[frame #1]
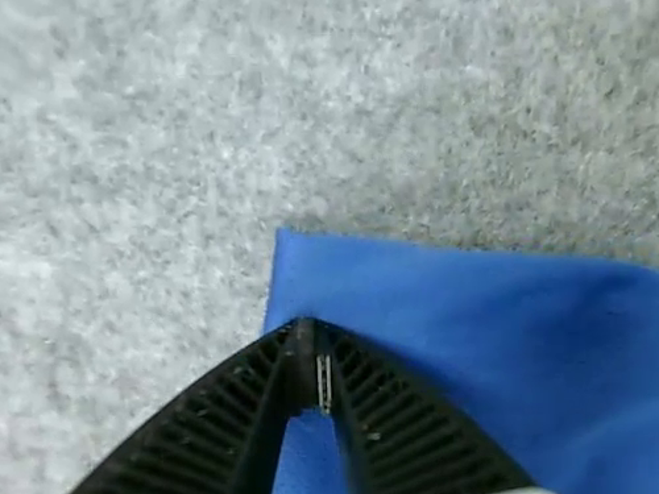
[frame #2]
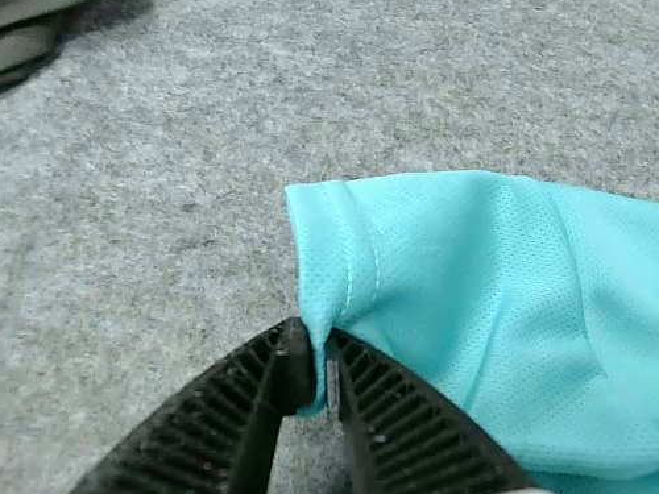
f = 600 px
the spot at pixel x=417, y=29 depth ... 24.3 centimeters
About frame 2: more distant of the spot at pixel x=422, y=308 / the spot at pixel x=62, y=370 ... The spot at pixel x=62, y=370
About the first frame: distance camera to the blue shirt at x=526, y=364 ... 12.9 centimeters
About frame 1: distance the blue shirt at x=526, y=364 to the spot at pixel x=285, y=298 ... 5.4 centimeters
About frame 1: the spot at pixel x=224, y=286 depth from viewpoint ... 12.7 centimeters
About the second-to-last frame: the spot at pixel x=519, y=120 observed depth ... 12.0 centimeters
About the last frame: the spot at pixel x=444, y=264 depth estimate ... 14.1 centimeters
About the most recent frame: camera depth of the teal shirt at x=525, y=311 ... 14.4 centimeters
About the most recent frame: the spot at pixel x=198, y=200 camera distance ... 19.5 centimeters
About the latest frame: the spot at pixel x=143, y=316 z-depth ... 17.2 centimeters
